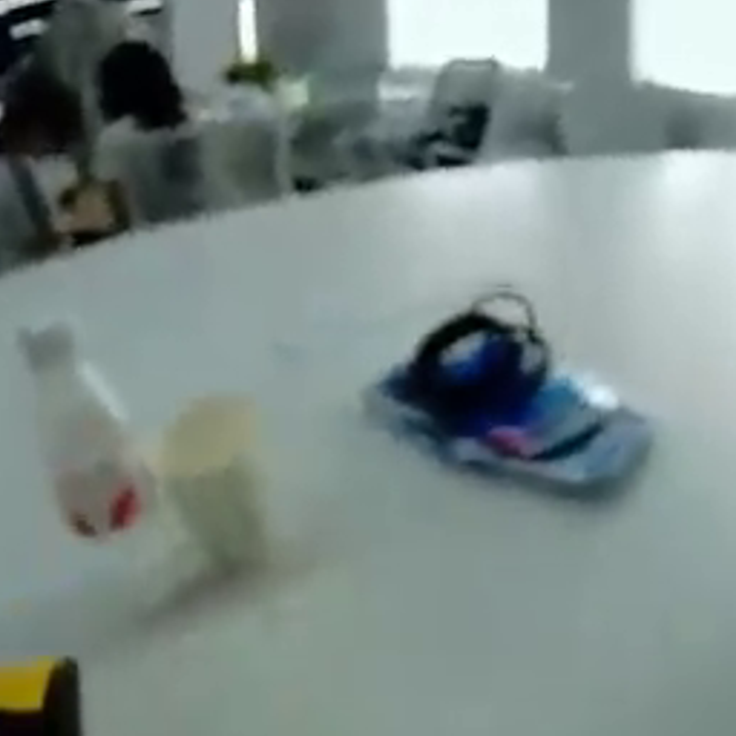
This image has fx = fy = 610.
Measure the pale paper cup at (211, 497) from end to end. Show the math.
True span ~ 10.1 cm
Opposite edges: (203, 398), (218, 567)
Span in the image = sqrt((218 - 203)**2 + (567 - 398)**2) = 170 px
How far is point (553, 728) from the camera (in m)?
0.258
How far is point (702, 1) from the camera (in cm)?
208.4
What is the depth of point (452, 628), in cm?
31.2
